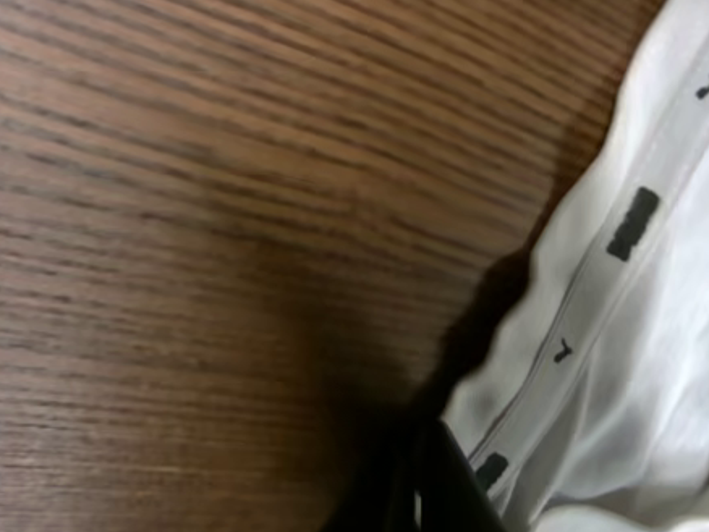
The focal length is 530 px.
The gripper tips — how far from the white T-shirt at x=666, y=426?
5.9 centimeters
